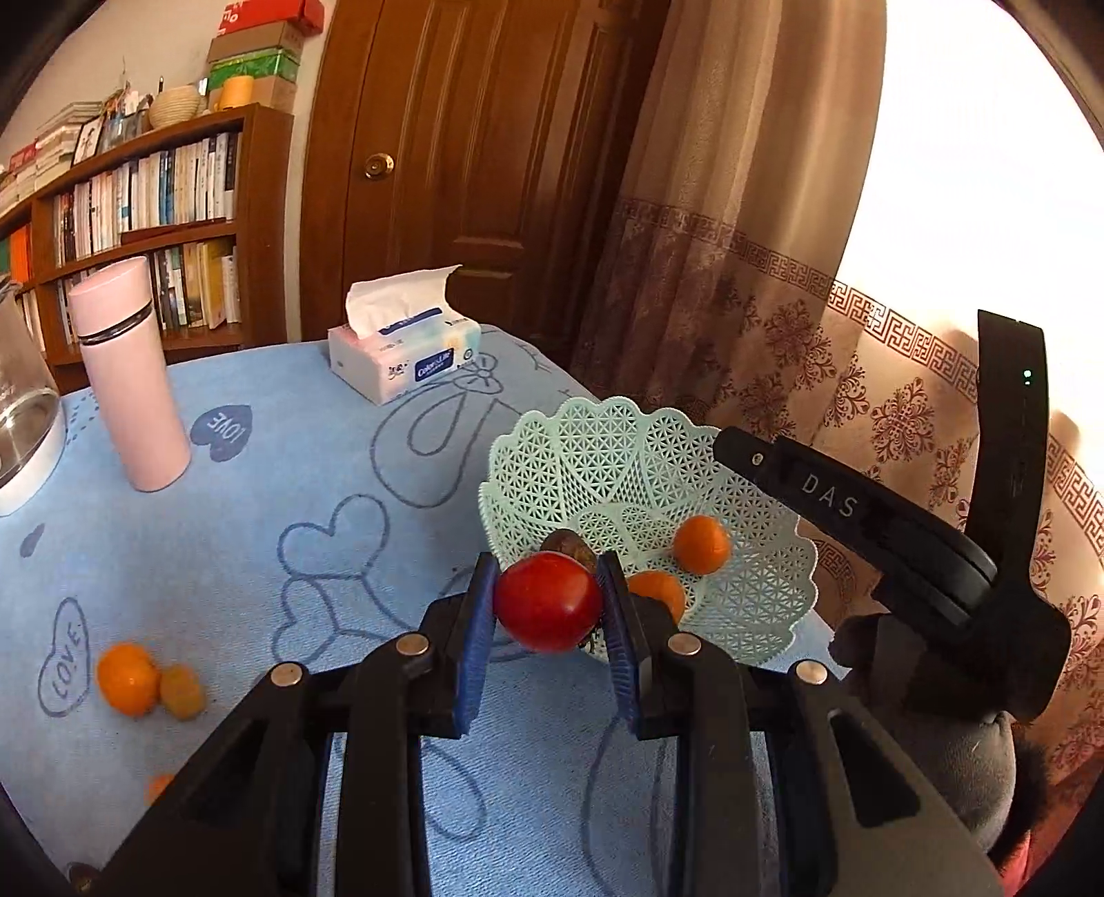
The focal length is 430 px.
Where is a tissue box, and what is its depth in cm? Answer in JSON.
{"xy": [404, 356], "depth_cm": 34.6}
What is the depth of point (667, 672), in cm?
7.1
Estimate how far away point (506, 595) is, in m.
0.106
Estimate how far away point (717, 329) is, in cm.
84.2
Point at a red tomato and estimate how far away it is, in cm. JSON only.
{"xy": [546, 599], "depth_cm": 10.2}
